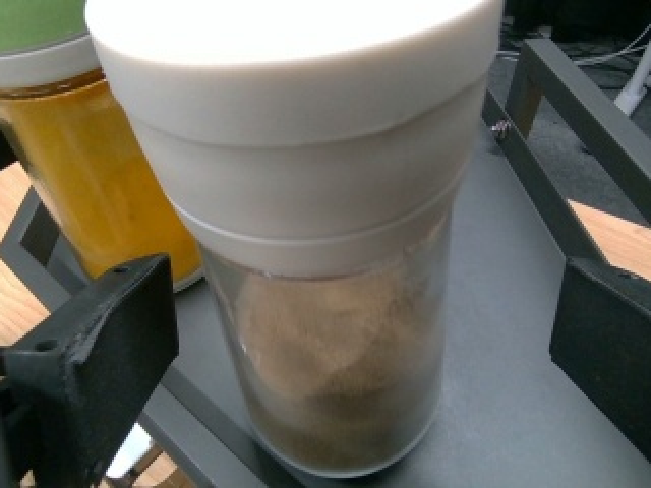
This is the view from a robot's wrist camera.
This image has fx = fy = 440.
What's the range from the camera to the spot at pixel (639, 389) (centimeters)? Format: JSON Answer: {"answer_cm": 7.1}
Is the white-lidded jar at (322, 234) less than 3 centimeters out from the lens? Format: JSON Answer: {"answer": false}
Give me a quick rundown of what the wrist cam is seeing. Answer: A clear container with a white lid and brown powder inside stands on a grey surface between two black gripper fingers. Behind it on the left is another container with yellow-orange contents and a green top. Grey frame rails, a wood-toned surface and some cables show around the edges.
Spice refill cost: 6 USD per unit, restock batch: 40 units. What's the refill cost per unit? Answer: The refill cost is 6 USD per unit.
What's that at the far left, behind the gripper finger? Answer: A container with yellow-orange contents
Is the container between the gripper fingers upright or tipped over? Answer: Upright
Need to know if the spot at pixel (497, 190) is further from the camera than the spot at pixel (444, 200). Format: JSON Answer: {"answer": true}
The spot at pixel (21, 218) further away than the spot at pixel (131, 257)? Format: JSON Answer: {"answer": true}
